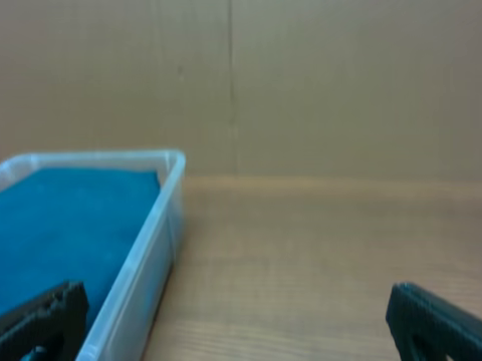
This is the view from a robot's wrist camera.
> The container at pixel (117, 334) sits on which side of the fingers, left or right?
Left, judging by the image.
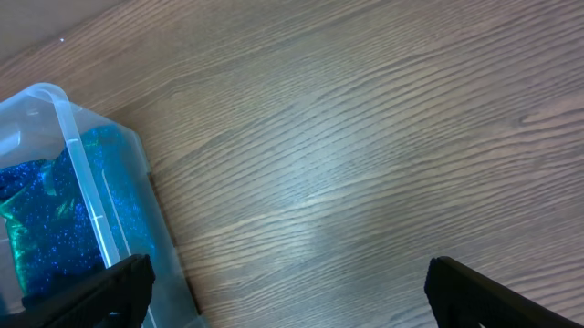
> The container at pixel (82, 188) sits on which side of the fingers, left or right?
Left, judging by the image.
